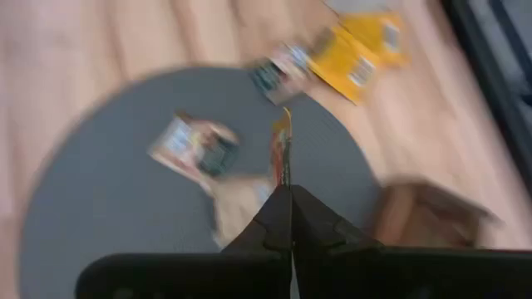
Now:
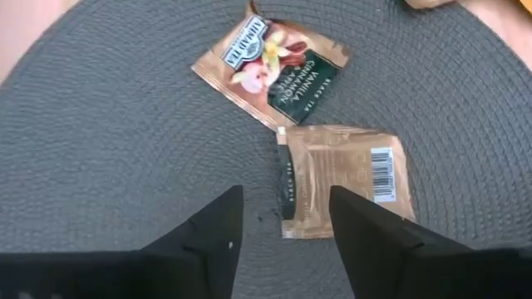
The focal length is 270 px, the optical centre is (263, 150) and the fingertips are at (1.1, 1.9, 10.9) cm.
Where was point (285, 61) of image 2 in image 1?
[205, 146]
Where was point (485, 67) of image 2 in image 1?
[320, 128]
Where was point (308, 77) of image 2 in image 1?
[220, 153]
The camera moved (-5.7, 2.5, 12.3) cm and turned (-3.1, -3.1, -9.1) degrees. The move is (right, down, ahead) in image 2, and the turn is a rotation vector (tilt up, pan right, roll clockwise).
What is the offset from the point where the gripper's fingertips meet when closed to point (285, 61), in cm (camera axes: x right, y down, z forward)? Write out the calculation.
Match in image 1: (205, 146)
Lens distortion: small
Without the rotation = (205, 146) rotated by (3.1, 3.1, 9.1) degrees = (222, 124)
Parallax in x = 222 - 285 = -63 px
Pixels from centre = 222 - 263 = -41 px
Depth = (focal length * move right - pixels from centre * move ahead) / parallax = (270 * (-5.7) - (-41) * 12.3) / (-63) = (-1539 - (-504.3)) / (-63) = -1034.7 / (-63) = 16.4 cm
Right of the camera = (x - centre x) * depth / focal length = (285 - 263) * 16.4 / 270 = 1.3 cm
Down from the camera = (y - centre y) * depth / focal length = (61 - 150) * 16.4 / 270 = -5.4 cm
From the fingertips = (right, down, depth) - fingertips = (1.3, -5.4, 16.4) - (1.1, 1.9, 10.9) = (0.2, -7.3, 5.5) cm
Between the fingers? no
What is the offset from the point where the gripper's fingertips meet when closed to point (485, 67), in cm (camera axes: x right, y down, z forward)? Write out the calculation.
Match in image 1: (320, 128)
Lens distortion: small
Without the rotation = (320, 128) rotated by (3.1, 3.1, 9.1) degrees = (340, 124)
Parallax in x = 340 - 485 = -145 px
Pixels from centre = 340 - 263 = 77 px
Depth = (focal length * move right - pixels from centre * move ahead) / parallax = (270 * (-5.7) - 77 * 12.3) / (-145) = (-1539 - 947.1) / (-145) = -2486.1 / (-145) = 17.1 cm
Right of the camera ~ 14.2 cm
Down from the camera ~ -5.4 cm
From the fingertips = (right, down, depth) - fingertips = (14.2, -5.4, 17.1) - (1.1, 1.9, 10.9) = (13.1, -7.3, 6.2) cm
Between the fingers? no
